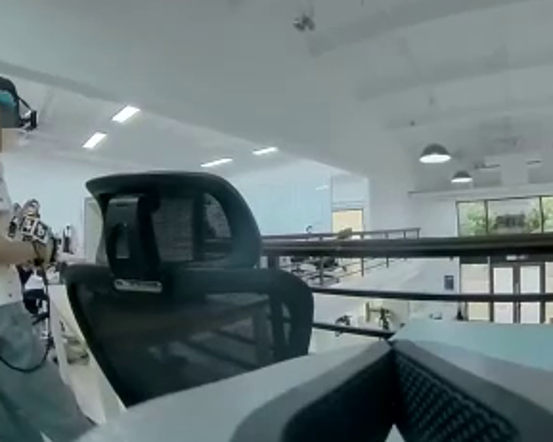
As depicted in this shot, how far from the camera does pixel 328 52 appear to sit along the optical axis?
392.7 cm

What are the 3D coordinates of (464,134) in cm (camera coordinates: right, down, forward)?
(402.2, -194.7, 527.3)

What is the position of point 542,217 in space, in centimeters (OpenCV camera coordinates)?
(585.3, -0.4, 465.7)

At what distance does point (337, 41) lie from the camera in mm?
3638

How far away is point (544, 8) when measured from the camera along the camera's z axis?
75.36 inches

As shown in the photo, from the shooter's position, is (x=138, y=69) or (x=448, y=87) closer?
(x=138, y=69)

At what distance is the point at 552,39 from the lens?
2272 millimetres

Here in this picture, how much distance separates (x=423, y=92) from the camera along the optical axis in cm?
437.1

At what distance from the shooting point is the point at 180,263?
506 mm

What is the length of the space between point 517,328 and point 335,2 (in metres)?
3.743

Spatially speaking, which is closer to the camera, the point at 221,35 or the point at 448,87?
the point at 221,35

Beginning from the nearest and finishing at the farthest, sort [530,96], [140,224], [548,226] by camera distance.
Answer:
[140,224] < [530,96] < [548,226]

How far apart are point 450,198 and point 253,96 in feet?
17.356

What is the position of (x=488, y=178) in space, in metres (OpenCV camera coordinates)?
(4.852, -0.978, 5.436)

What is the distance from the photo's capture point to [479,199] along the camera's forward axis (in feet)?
18.459

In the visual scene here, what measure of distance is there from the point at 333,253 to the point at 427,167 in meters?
6.301

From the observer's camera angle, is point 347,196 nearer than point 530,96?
No

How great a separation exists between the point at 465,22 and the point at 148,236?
415.5 centimetres

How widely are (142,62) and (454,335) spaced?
316.5 centimetres

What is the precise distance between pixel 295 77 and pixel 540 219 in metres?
6.053

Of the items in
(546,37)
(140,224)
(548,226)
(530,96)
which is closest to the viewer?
(140,224)

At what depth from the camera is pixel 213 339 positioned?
524 mm

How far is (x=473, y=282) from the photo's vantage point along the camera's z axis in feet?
19.745
